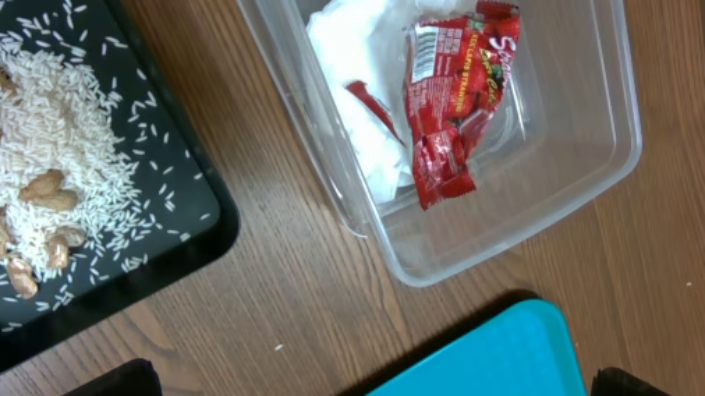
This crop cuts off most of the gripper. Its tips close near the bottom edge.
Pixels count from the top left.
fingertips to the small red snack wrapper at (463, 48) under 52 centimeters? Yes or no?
yes
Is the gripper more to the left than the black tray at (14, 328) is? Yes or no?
no
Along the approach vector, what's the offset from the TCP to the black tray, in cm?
14.7 centimeters
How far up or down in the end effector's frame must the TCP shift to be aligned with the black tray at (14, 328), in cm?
10.5 centimeters down
